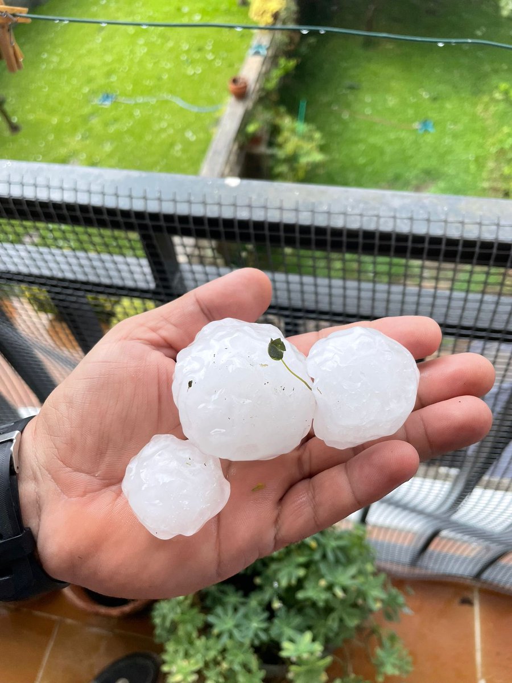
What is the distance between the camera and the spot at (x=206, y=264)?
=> 14.6 inches.
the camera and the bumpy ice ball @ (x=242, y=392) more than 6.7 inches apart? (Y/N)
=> Y.
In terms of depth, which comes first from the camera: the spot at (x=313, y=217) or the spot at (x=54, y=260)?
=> The spot at (x=313, y=217).
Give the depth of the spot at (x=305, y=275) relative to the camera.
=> 13.9 inches.
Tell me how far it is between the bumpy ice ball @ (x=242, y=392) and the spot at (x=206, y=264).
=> 4.4 inches.
